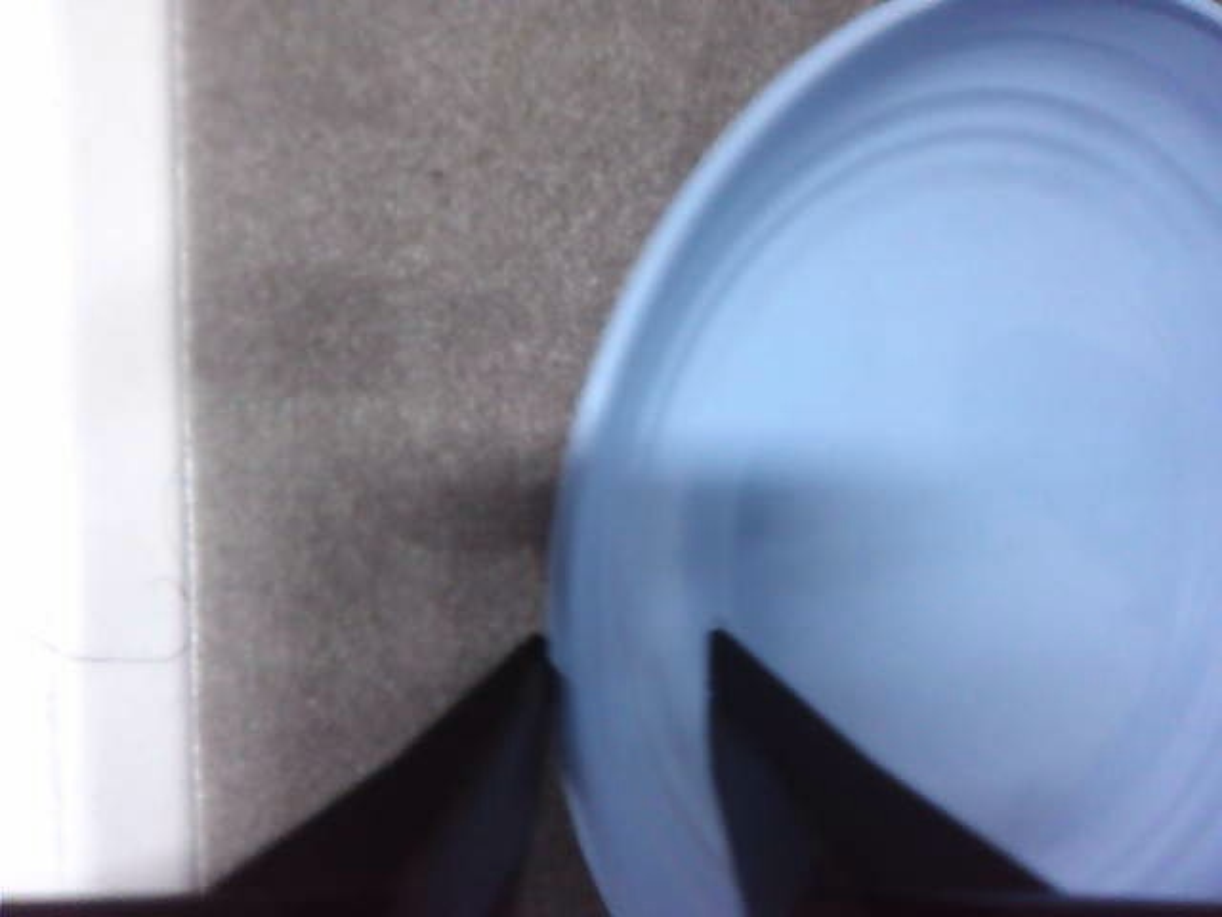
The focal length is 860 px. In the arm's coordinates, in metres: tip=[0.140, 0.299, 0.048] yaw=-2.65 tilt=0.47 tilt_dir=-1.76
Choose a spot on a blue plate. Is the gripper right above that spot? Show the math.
Blue plate: at (917, 383)
Where the gripper would land: (629, 659)
Error right in the image ≈ 0.046 m
Error up in the image ≈ 0.042 m
Image right, in the arm's axes = (cos(yaw), sin(yaw)) = (cos(-2.65), sin(-2.65)) = (-0.882, -0.472)
Image up, in the arm's axes = (-sin(yaw), cos(yaw)) = (0.472, -0.882)
Move = error right · image right + error up · image up = 0.046 · (-0.882, -0.472) + 0.042 · (0.472, -0.882) = (-0.021, -0.059) m
Goal = tip + move = (0.140, 0.299) + (-0.021, -0.059) = (0.119, 0.240) m
Distance to move = √((-0.021)² + (-0.059)²) = 0.063 m
Lined up (within 0.02 m)? 0.063 ≥ 0.02, so no
